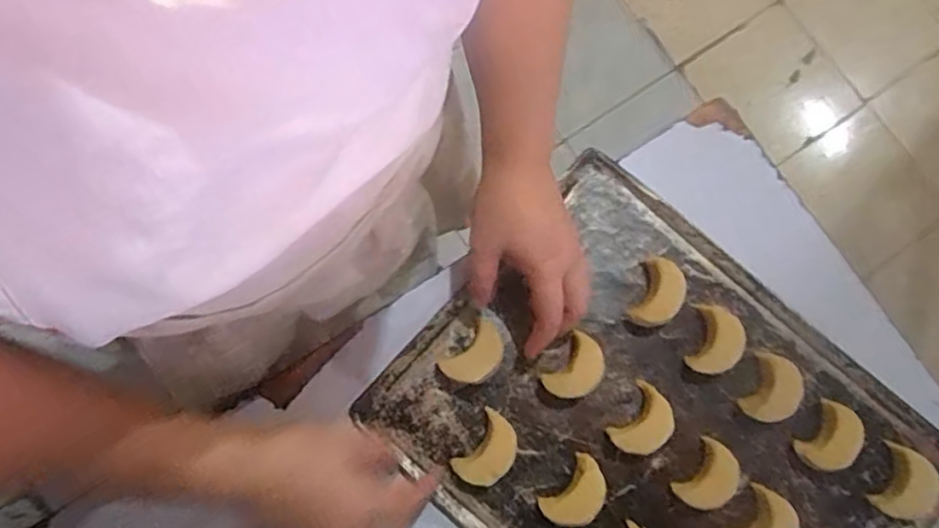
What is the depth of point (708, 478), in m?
0.552
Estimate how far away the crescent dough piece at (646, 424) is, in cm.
57.0
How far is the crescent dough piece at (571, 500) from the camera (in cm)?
55.1
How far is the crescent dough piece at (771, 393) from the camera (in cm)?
57.8
